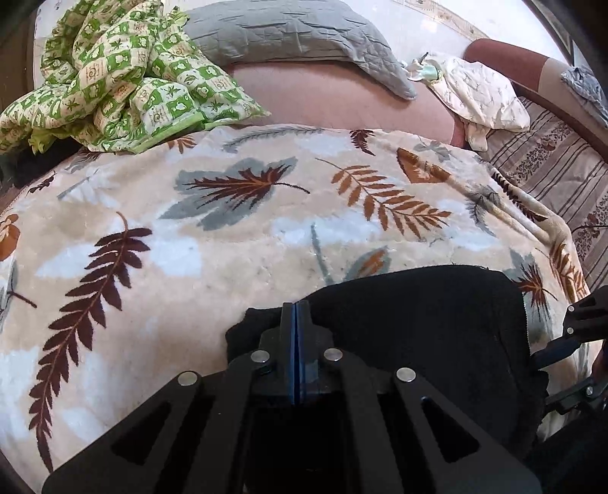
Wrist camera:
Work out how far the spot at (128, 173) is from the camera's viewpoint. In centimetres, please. approximately 22.3 centimetres
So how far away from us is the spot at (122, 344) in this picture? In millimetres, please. approximately 107 millimetres
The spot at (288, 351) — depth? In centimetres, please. approximately 8.3 centimetres
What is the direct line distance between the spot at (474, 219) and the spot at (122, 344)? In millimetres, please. approximately 411 millimetres
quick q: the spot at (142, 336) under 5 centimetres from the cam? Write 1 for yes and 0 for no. 0
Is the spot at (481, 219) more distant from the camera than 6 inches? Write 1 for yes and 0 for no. 1
